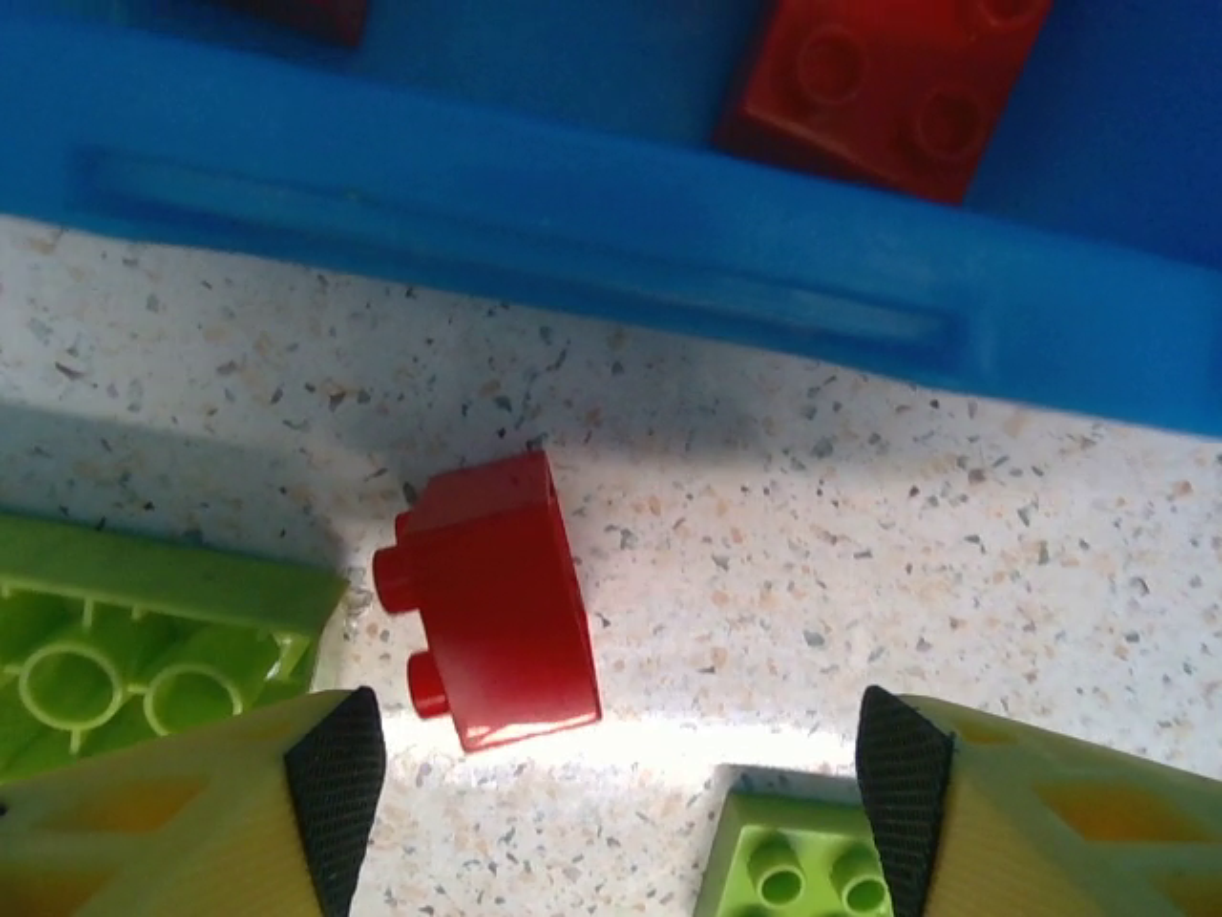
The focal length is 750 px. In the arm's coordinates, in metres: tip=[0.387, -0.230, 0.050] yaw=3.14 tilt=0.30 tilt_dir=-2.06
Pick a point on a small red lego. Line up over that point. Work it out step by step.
Small red lego: pixel (485, 623)
Going straight down, the gripper lands at: (615, 706)
Offset right in the image ≈ -0.016 m
Offset up in the image ≈ 0.013 m
Image right, in the arm's axes = (cos(yaw), sin(yaw)) = (cos(3.14), sin(3.14)) = (-1.000, 0.002)
Image up, in the arm's axes = (-sin(yaw), cos(yaw)) = (-0.002, -1.000)
Move = offset right × image right + offset up × image up = -0.016 × (-1.000, 0.002) + 0.013 × (-0.002, -1.000) = (0.016, -0.013) m
Goal = tip + move = (0.387, -0.230) + (0.016, -0.013) = (0.403, -0.243) m
Distance to move = √(0.016² + (-0.013)²) = 0.021 m
Lined up already (within 0.02 m)? 0.021 ≥ 0.02, so no
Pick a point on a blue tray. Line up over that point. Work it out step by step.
Blue tray: pixel (575, 249)
Going straight down, the gripper lands at: (615, 706)
Offset right in the image ≈ -0.006 m
Offset up in the image ≈ 0.057 m
Image right, in the arm's axes = (cos(yaw), sin(yaw)) = (cos(3.14), sin(3.14)) = (-1.000, 0.002)
Image up, in the arm's axes = (-sin(yaw), cos(yaw)) = (-0.002, -1.000)
Move = offset right × image right + offset up × image up = -0.006 × (-1.000, 0.002) + 0.057 × (-0.002, -1.000) = (0.006, -0.057) m
Goal = tip + move = (0.387, -0.230) + (0.006, -0.057) = (0.393, -0.287) m
Distance to move = √(0.006² + (-0.057)²) = 0.057 m
Lined up already (within 0.02 m)? 0.057 ≥ 0.02, so no
